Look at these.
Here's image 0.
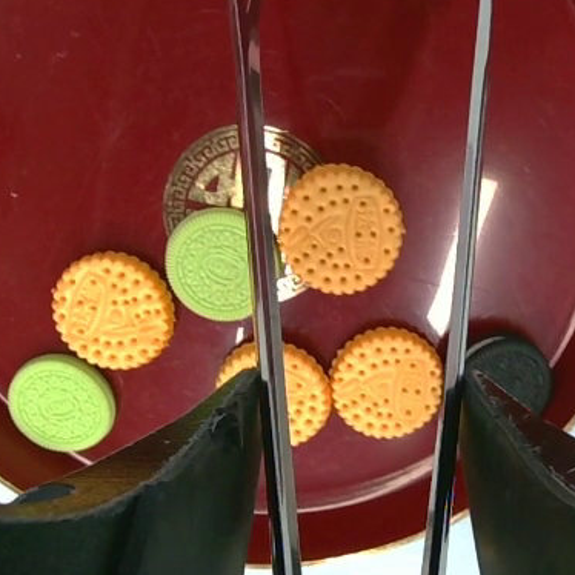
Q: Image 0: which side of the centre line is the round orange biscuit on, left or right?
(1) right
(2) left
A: (2) left
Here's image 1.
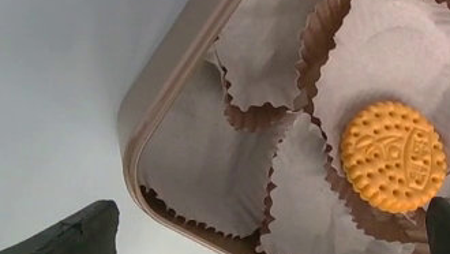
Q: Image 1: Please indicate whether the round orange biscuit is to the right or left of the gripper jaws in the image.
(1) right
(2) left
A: (1) right
